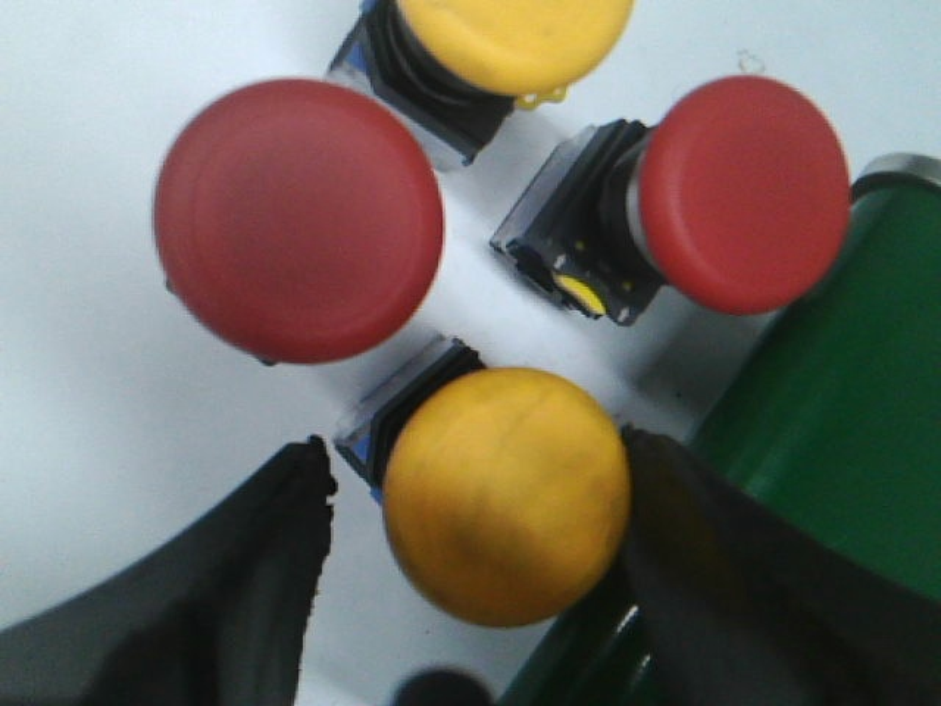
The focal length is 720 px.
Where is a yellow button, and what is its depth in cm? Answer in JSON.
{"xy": [507, 493], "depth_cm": 10.6}
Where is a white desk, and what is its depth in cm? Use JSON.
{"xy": [88, 119], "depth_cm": 15.6}
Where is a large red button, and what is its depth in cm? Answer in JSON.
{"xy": [299, 222], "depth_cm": 9.5}
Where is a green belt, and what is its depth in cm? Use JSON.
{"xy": [840, 427], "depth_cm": 13.0}
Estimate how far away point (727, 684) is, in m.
0.080
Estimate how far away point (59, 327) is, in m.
0.155
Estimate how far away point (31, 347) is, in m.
0.154
